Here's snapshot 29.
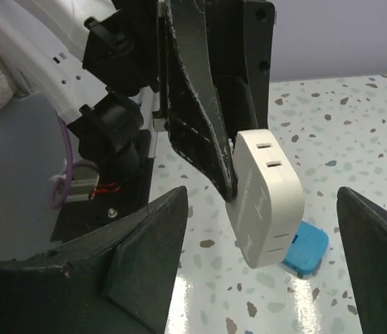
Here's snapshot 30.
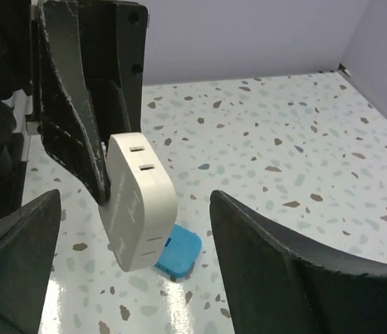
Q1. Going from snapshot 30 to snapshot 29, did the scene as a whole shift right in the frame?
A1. yes

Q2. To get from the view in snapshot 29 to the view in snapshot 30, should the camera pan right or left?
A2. right

